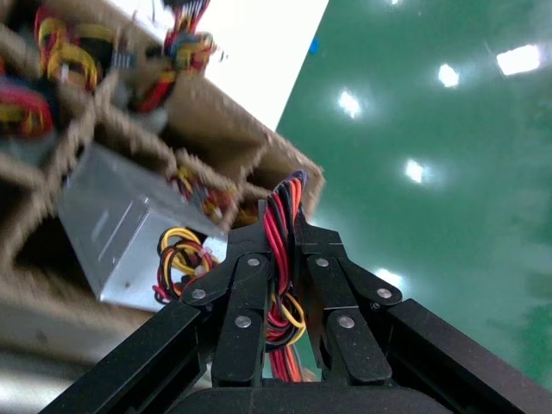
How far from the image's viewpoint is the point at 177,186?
36.9cm

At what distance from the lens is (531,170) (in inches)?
115.93

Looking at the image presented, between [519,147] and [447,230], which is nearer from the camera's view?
[447,230]

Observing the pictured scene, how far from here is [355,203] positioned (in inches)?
73.07

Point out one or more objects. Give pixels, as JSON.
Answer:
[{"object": "power supply", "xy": [120, 233]}]

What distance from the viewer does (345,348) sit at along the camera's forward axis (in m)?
0.082

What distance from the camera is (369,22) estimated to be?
74.20 inches

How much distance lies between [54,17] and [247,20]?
0.416 m

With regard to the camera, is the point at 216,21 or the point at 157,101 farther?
the point at 216,21

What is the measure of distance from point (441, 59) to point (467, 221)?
100.1 cm

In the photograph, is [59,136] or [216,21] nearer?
[59,136]

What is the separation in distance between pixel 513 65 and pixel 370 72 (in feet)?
5.081

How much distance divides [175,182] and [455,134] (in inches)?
92.67

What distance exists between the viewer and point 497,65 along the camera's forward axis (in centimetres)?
263.7

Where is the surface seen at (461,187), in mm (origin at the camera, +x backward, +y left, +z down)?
(-2396, -1151, -120)

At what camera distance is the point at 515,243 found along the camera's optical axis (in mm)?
2802

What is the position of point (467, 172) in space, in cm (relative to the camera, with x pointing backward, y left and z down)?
(-243.7, -120.8, -21.5)

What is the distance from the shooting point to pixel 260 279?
0.359 feet
